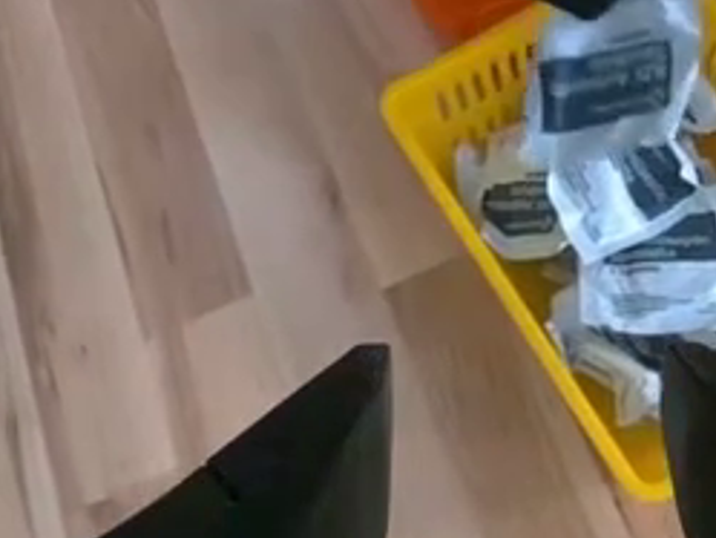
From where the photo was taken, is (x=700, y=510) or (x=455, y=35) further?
(x=455, y=35)

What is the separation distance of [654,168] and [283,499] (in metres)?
0.25

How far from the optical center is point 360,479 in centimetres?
8.6

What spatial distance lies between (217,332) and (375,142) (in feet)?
0.31

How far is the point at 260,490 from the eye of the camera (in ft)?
0.23

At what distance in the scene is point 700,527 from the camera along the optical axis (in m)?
0.09

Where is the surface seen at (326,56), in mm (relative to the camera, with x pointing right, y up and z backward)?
(-12, 88, -383)

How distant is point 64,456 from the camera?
1.134 ft

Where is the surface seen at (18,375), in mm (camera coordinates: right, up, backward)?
(-124, -39, -360)

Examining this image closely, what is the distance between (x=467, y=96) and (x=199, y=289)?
0.407 ft

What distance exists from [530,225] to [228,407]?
125 millimetres

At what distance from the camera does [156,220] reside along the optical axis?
0.37m

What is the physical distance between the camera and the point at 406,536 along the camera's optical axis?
31.0 centimetres

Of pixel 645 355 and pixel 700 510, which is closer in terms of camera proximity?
pixel 700 510

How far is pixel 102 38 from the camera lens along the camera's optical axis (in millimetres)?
409

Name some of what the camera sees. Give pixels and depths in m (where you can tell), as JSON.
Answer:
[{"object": "grey sachet", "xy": [616, 64], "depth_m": 0.236}, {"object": "yellow basket", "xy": [501, 274]}]

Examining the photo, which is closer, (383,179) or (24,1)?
(383,179)

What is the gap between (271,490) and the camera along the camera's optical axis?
2.79 inches
